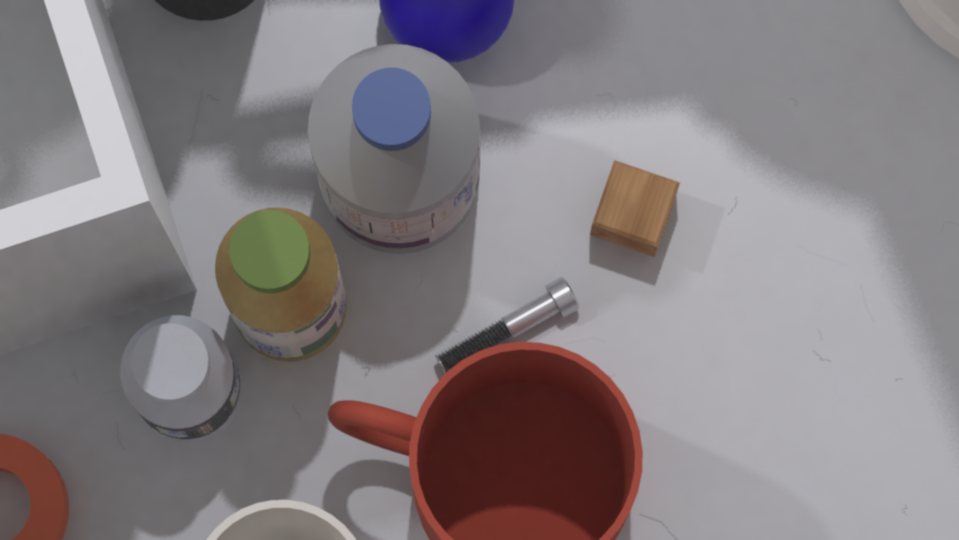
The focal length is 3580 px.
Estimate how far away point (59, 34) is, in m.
1.292
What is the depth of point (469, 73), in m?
1.514
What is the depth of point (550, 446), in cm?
148.6
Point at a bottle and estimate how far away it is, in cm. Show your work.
Pixel: (282, 283)
Opposite edges: (227, 308), (336, 261)
Span in the image = sqrt((336 - 227)^2 + (308 - 261)^2) = 119 px
Physical span: about 4.6 cm
Depth = focal length * physical span / span in the image = 3580 * 4.6 / 119 = 138.4 cm
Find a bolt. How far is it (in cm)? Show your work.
Pixel: (515, 322)
Opposite edges: (440, 364), (572, 291)
Span in the image = sqrt((572 - 440)^2 + (364 - 291)^2) = 151 px
Physical span: about 6.3 cm
Depth = focal length * physical span / span in the image = 3580 * 6.3 / 151 = 149.4 cm
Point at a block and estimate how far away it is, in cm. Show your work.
Pixel: (634, 208)
Opposite edges: (621, 245), (647, 171)
Span in the image = sqrt((647 - 621)^2 + (245 - 171)^2) = 78 px
Physical span: about 3.3 cm
Depth = focal length * physical span / span in the image = 3580 * 3.3 / 78 = 151.5 cm
